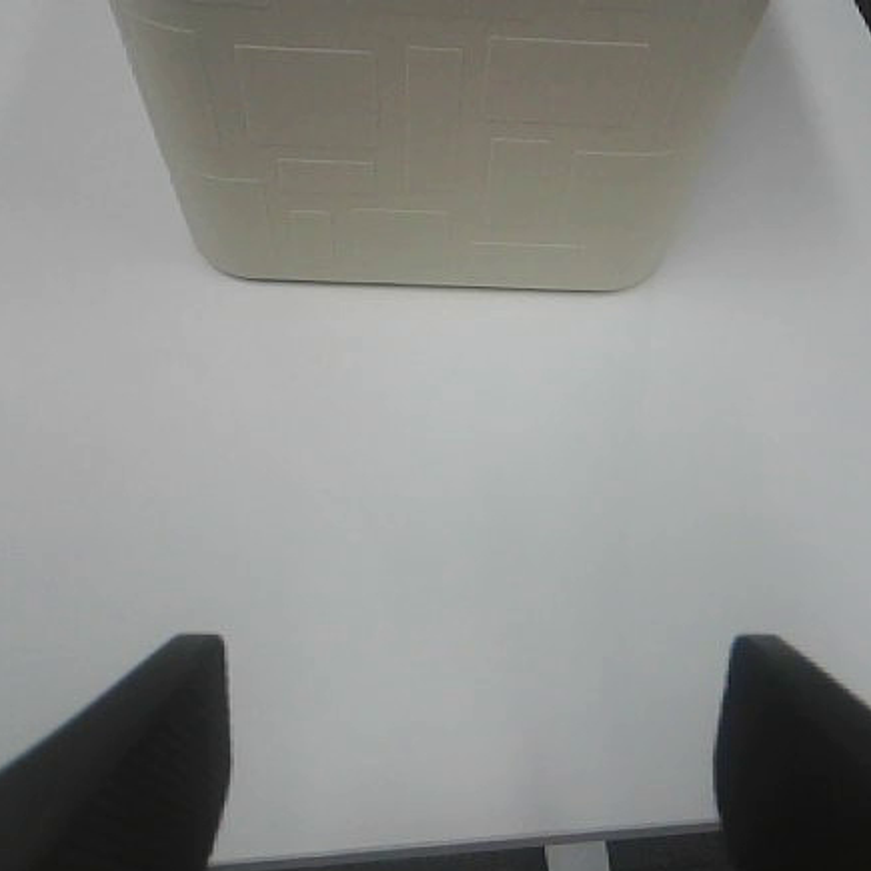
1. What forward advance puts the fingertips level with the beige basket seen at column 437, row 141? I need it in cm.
26.5 centimetres
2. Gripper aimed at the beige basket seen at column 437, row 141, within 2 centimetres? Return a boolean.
false
